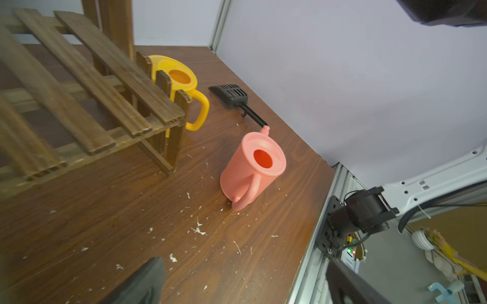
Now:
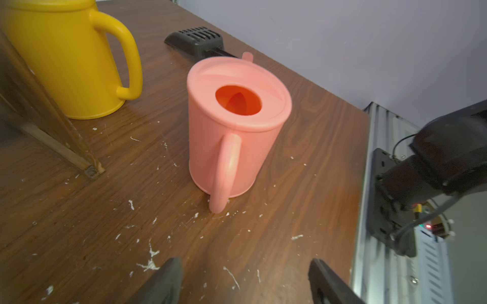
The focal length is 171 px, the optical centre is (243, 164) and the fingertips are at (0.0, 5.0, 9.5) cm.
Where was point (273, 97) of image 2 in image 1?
[278, 160]
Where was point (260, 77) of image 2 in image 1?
[274, 149]
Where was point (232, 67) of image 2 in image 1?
[262, 141]
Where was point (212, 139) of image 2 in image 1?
[246, 173]
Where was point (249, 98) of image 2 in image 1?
[267, 158]
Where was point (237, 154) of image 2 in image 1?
[258, 185]
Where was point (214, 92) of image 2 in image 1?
[253, 152]
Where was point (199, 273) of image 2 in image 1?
[221, 241]
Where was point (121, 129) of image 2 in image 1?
[183, 147]
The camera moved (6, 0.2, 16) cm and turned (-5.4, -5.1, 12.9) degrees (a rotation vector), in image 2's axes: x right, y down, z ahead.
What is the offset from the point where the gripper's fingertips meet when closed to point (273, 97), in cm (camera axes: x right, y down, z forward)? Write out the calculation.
Same point in image 1: (278, 160)
Lens distortion: small, but non-square pixels can throw off triangulation
Depth ≈ 16.3 cm
Right of the camera ≈ 2.8 cm
Down from the camera ≈ -6.0 cm
Offset = (right, down, depth) - fingertips = (2.8, -6.0, 16.3) - (0.0, 5.0, 9.5) = (2.8, -11.0, 6.8) cm
Would closing now pinch that exact spot? no
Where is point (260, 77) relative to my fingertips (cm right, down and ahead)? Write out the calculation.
Same point in image 1: (274, 149)
Lens distortion: small, but non-square pixels can throw off triangulation
Depth ≈ 17.1 cm
Right of the camera ≈ 1.7 cm
Down from the camera ≈ -8.2 cm
Offset = (right, down, depth) - fingertips = (1.7, -8.2, 17.1) - (0.0, 5.0, 9.5) = (1.7, -13.2, 7.6) cm
Would closing now pinch that exact spot? no
